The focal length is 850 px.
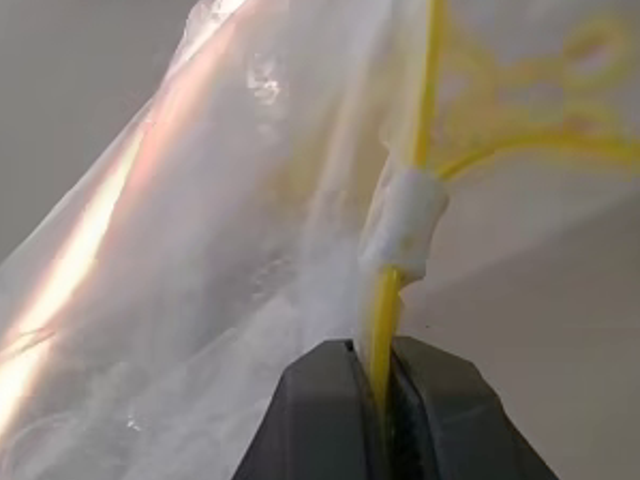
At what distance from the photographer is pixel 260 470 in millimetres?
71

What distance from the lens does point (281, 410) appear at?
7.7 cm

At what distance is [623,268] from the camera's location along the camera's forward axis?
0.152 metres

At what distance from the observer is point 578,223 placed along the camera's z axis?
0.536 feet
